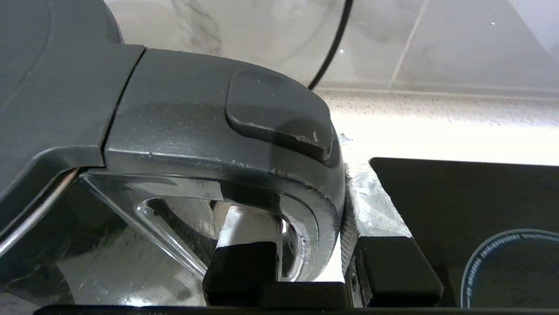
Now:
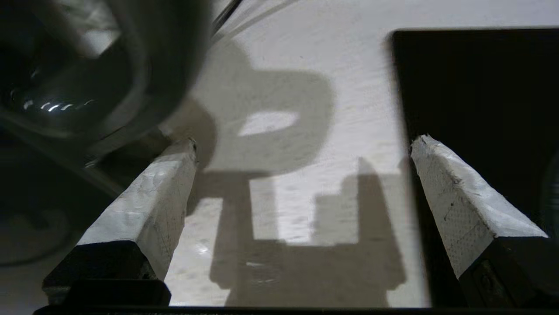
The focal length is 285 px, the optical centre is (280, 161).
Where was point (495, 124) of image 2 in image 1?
[443, 234]
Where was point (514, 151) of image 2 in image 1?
[453, 254]
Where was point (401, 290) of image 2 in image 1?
out of view
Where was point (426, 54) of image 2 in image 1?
[400, 178]
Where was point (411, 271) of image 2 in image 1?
out of view
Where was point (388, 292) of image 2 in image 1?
out of view
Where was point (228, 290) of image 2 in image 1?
out of view
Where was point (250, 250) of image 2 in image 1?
out of view
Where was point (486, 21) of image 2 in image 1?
[438, 153]
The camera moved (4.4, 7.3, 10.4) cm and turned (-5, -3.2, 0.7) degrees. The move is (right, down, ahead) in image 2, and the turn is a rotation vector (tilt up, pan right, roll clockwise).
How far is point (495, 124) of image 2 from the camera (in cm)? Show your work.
In image 1: (443, 234)
Lens distortion: small
Without the rotation = (443, 234) rotated by (5, 3.2, -0.7) degrees = (462, 208)
Disparity in y = 208 − 124 = 84 px
Pixels from centre = 208 − 161 = 47 px
Depth = (focal length × move down − pixels from centre × move ahead) ÷ disparity = (285 × 7.3 − 47 × 10.4) ÷ 84 = (2080.5 − 488.8) ÷ 84 = 1591.7 ÷ 84 = 18.9 cm
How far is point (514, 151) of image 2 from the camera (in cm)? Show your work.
In image 1: (453, 254)
Lens distortion: small
Without the rotation = (453, 254) rotated by (5, 3.2, -0.7) degrees = (472, 228)
Disparity in y = 228 − 151 = 77 px
Pixels from centre = 228 − 161 = 67 px
Depth = (focal length × move down − pixels from centre × move ahead) ÷ disparity = (285 × 7.3 − 67 × 10.4) ÷ 77 = (2080.5 − 696.8) ÷ 77 = 1383.7 ÷ 77 = 18.0 cm
